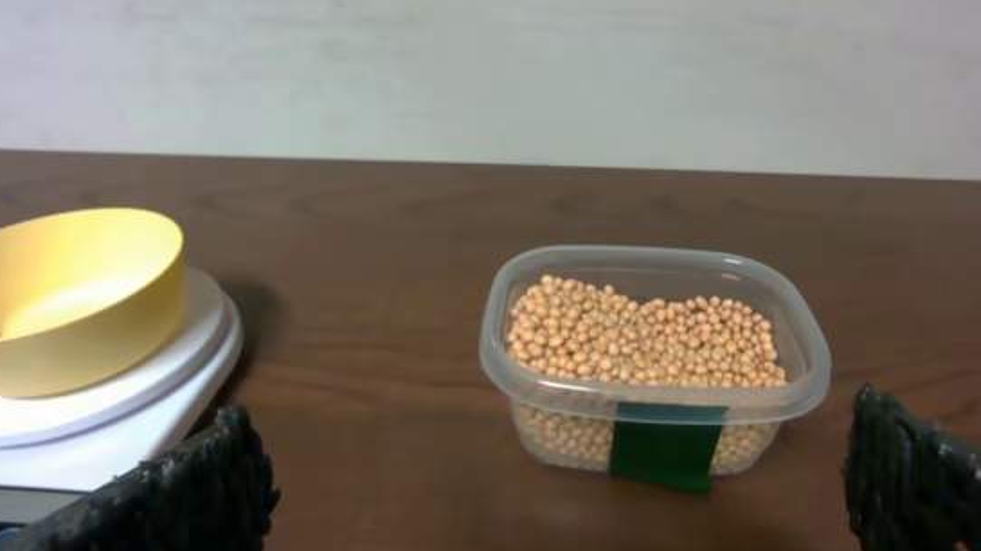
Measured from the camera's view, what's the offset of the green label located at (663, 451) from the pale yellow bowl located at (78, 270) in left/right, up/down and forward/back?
right 323 millimetres, down 82 millimetres, back 62 millimetres
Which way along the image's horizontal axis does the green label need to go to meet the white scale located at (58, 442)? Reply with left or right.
left
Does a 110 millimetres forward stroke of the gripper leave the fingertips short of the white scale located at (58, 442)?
yes
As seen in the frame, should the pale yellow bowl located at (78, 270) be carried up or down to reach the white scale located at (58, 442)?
down
